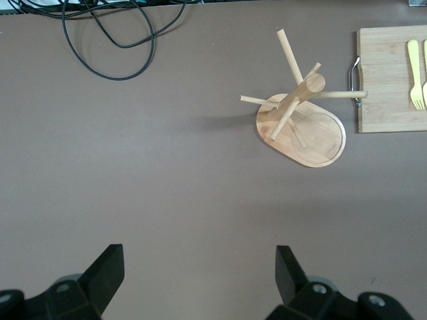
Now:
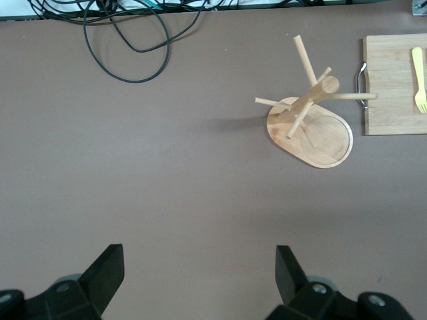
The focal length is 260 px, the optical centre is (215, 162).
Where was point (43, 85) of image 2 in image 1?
[23, 83]
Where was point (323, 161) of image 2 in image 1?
[315, 160]
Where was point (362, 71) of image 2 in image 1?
[356, 66]
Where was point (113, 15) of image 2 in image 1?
[94, 9]
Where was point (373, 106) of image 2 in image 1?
[367, 102]
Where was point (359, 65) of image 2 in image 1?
[353, 59]
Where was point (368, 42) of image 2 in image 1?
[362, 35]
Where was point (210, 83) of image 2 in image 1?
[197, 79]
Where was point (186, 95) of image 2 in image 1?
[172, 93]
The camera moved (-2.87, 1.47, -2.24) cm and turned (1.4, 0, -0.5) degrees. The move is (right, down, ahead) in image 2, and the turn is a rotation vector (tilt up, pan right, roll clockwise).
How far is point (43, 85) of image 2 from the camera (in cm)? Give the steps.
Same point in image 1: (23, 83)
Lens distortion: small
With the camera's turn undone = (23, 83) rotated by (-1.4, 0, 0.5) degrees = (25, 88)
Shift in x = 25 - 43 = -18 px
Pixels from centre = 25 - 215 = -190 px
Depth = (focal length · move right - pixels from centre · move ahead) / shift = (260 · (-2.87) - (-190) · (-2.24)) / (-18) = (-746.2 - 425.6) / (-18) = -1171.8 / (-18) = 65.1 cm
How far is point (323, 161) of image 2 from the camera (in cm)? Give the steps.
Same point in image 1: (315, 160)
Lens distortion: small
With the camera's turn undone = (315, 160) rotated by (-1.4, 0, 0.5) degrees = (315, 167)
Shift in x = 315 - 323 = -8 px, too small to triangulate
Depth ≈ 63.0 cm
